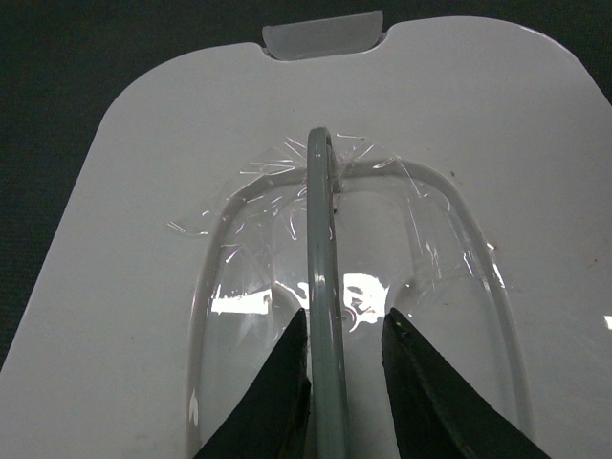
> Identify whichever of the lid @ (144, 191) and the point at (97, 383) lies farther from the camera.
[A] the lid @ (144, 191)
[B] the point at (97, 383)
[A] the lid @ (144, 191)
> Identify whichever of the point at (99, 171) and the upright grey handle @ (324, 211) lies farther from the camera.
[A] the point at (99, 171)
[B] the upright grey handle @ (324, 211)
[A] the point at (99, 171)
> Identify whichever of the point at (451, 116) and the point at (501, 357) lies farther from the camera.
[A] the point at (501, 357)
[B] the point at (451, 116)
[B] the point at (451, 116)
